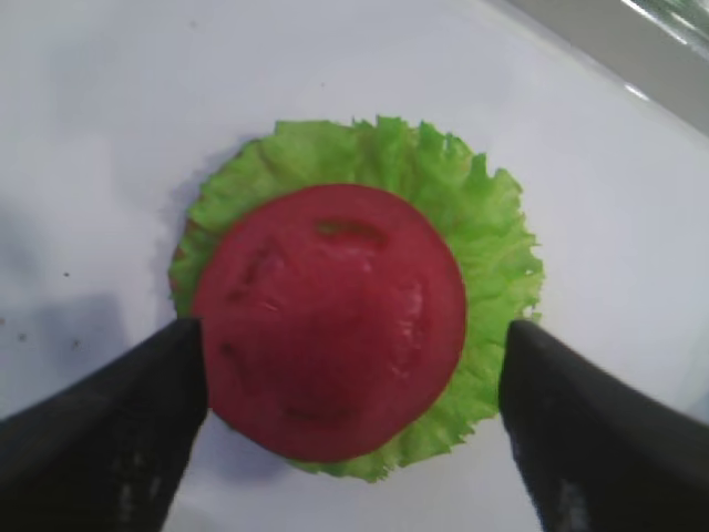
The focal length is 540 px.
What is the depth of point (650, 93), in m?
0.21
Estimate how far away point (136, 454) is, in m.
0.09
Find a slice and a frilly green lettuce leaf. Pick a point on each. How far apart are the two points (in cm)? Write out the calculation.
Slice: pixel (328, 304), depth ≈ 15.0 cm
Frilly green lettuce leaf: pixel (424, 165), depth ≈ 16.6 cm
Difference across the image ≈ 5.0 cm
Depth difference = 16.6 - 15.0 = 1.6 cm
Straight-line distance = sqrt(difference across the image^2 + depth difference^2) = sqrt(5.0^2 + 1.6^2) = 5.2 cm
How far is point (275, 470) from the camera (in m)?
0.19
